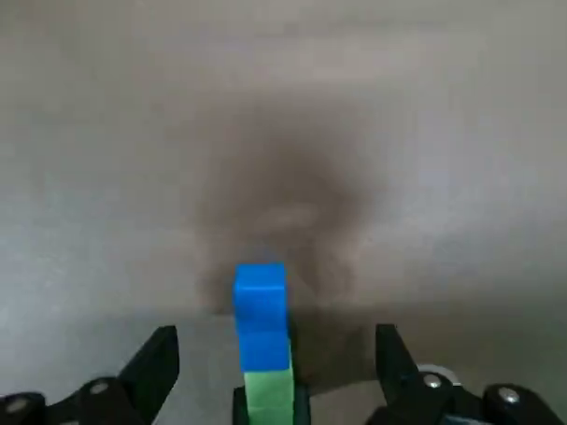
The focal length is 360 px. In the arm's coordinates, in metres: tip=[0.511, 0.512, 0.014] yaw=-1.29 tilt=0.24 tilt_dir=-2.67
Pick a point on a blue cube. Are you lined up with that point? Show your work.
Blue cube: at (259, 304)
Going straight down, the gripper lands at: (280, 329)
Error right in the picture: about -0.007 m
Error up in the picture: about 0.027 m
Picture right, in the arm's axes = (cos(yaw), sin(yaw)) = (cos(-1.29), sin(-1.29)) = (0.277, -0.961)
Picture up, in the arm's axes = (-sin(yaw), cos(yaw)) = (0.961, 0.277)
Move = error right * picture right + error up * picture up = -0.007 * (0.277, -0.961) + 0.027 * (0.961, 0.277) = (0.024, 0.014) m
Goal = tip + move = (0.511, 0.512) + (0.024, 0.014) = (0.535, 0.526) m
Distance to move = sqrt(0.024^2 + 0.014^2) = 0.028 m
Lined up (within 0.02 m)? 0.028 >= 0.02, so no
